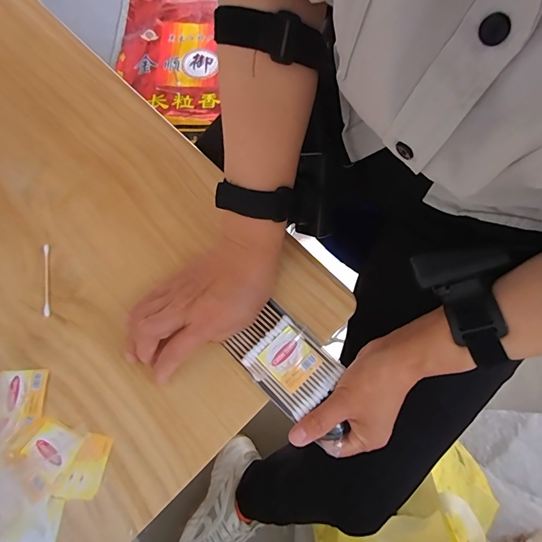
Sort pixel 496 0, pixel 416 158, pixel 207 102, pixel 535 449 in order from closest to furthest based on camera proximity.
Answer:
pixel 496 0, pixel 416 158, pixel 535 449, pixel 207 102

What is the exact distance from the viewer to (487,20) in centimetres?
15.9

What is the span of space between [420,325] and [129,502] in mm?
274

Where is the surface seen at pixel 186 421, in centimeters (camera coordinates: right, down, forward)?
(-7.0, 12.5, 31.0)

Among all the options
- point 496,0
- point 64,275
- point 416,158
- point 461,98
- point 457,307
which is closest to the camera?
point 496,0

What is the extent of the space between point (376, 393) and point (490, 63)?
231mm

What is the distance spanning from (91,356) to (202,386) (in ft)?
0.344

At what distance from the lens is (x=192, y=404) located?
31.5 centimetres

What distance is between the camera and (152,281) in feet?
1.128

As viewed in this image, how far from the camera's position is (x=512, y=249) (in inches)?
11.55

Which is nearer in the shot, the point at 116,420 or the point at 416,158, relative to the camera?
the point at 416,158

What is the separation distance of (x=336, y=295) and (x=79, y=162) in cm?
31.0

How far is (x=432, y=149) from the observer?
0.201 m

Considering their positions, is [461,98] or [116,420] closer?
[461,98]

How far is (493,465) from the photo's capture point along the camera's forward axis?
770 mm

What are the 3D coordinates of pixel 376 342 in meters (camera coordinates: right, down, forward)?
(0.093, 0.063, 0.325)

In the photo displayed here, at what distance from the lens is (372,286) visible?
0.416 metres

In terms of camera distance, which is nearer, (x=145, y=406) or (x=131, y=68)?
(x=145, y=406)

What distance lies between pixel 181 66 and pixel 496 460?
1.279 m

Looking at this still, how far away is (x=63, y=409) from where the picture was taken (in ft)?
1.063

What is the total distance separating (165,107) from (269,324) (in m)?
0.955

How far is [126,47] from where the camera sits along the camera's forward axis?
1120mm

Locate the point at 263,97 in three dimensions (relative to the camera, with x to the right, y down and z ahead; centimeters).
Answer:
(-0.5, -11.1, 23.8)
